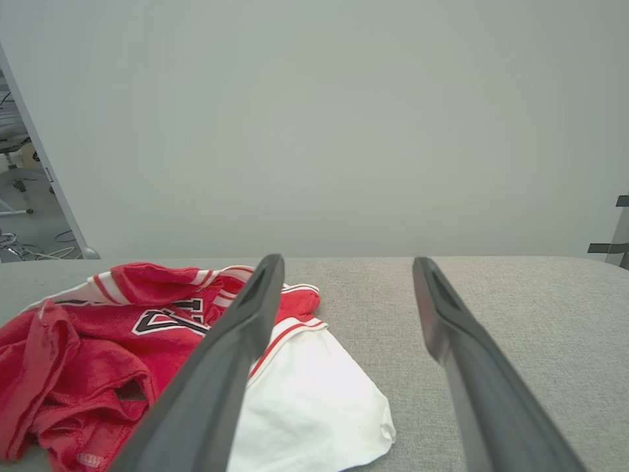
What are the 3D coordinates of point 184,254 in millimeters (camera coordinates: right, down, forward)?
(-311, 46, 792)

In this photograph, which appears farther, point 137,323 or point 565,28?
point 565,28

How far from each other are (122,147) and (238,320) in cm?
75.2

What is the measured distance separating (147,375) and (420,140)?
506mm

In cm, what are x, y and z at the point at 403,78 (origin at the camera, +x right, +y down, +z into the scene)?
(14.3, -25.3, 50.4)

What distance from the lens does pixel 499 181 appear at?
0.539 m

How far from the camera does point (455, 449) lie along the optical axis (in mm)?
197

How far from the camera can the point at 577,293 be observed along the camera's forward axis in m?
0.330

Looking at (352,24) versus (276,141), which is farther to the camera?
(276,141)

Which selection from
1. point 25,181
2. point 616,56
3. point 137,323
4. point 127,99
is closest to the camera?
point 137,323

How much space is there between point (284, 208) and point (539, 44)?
1.667 feet

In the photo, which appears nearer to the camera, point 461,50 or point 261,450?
point 261,450

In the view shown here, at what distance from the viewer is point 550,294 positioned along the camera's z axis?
333 mm

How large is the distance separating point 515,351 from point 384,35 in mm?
470

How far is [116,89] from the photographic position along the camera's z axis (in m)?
0.635

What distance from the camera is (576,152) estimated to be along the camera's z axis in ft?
1.596

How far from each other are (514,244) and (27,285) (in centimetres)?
79.1

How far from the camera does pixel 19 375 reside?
236 mm

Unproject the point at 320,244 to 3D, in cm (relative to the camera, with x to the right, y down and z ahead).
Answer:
(1.5, 1.9, 68.6)

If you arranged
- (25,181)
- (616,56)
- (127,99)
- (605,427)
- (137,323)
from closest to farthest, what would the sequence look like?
(605,427) → (137,323) → (616,56) → (127,99) → (25,181)

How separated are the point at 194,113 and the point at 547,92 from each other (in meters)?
0.606

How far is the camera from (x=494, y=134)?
50.6cm

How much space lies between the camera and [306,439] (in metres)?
0.203
